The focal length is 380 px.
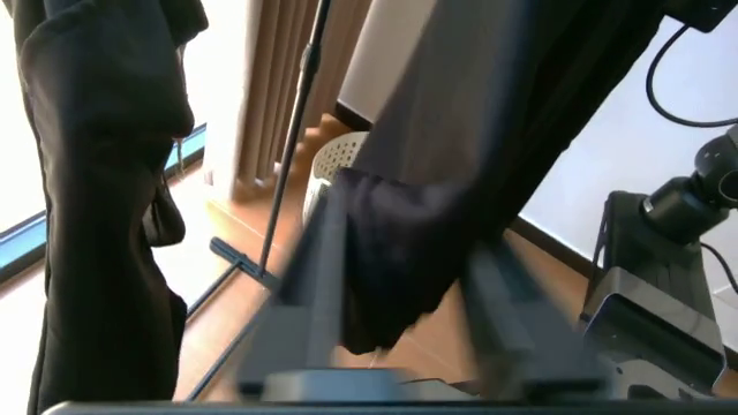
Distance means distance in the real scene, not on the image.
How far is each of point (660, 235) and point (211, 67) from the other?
3.626 ft

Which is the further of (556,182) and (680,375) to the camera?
(556,182)

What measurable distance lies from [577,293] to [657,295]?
1312mm

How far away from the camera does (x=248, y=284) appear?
1222mm

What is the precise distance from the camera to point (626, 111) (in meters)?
1.344

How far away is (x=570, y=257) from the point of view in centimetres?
172.5

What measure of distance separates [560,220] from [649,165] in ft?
1.326

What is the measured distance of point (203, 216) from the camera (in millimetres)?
1339

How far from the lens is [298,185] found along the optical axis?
1577 millimetres

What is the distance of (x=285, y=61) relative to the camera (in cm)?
109.7

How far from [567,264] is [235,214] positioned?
58.92 inches

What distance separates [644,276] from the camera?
507mm

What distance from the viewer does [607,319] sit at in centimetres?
47.1

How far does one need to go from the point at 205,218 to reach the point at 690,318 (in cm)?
131.4

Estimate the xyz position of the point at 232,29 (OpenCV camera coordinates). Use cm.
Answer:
(-34.3, -45.9, 96.1)

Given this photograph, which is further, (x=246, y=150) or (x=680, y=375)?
(x=246, y=150)

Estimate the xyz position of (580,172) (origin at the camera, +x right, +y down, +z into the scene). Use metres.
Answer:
(0.886, -0.143, 1.528)

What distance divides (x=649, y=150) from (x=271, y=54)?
4.517 ft

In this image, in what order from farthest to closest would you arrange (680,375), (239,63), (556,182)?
(556,182) → (239,63) → (680,375)

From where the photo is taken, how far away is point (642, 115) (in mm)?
1326

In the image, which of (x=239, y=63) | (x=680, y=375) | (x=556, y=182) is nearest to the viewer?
(x=680, y=375)

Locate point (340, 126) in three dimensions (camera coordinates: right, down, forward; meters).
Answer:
(-0.125, -0.412, 1.907)
